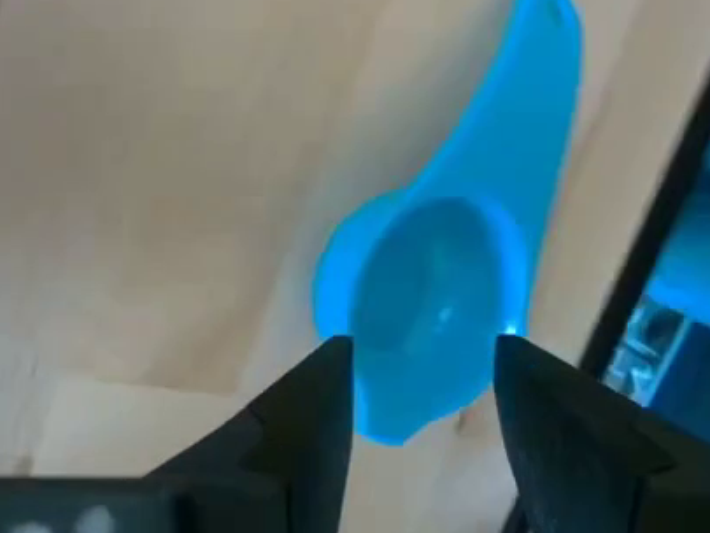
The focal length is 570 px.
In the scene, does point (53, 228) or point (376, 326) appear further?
point (376, 326)

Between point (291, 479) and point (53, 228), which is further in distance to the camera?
point (53, 228)

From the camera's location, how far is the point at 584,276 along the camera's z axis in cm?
21.7

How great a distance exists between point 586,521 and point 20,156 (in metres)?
0.12

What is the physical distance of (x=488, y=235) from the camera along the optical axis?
15.6 centimetres

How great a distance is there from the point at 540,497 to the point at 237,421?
0.05 m

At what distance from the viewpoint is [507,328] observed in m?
0.16

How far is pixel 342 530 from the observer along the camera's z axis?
0.20 metres

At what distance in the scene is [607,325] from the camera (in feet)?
0.76

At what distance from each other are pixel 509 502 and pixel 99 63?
222 millimetres

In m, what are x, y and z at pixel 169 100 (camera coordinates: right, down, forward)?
(-0.042, -0.038, 0.131)

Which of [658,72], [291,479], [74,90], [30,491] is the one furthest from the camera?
[658,72]

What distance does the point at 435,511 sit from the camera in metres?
0.22

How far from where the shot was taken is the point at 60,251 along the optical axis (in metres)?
0.13

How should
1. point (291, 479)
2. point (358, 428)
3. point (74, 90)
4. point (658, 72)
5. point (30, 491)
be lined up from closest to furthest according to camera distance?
1. point (30, 491)
2. point (291, 479)
3. point (74, 90)
4. point (358, 428)
5. point (658, 72)

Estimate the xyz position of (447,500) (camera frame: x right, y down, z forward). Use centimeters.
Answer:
(3.7, 9.2, 22.1)

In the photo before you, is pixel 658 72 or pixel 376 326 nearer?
pixel 376 326

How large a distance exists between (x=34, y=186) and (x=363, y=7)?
0.290ft

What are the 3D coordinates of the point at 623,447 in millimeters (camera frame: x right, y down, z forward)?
(31, 21, 63)

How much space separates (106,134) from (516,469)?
108 mm

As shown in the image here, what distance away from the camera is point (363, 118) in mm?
154

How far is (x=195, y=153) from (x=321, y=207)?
0.04 metres

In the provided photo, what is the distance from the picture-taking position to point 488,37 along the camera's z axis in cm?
16.4
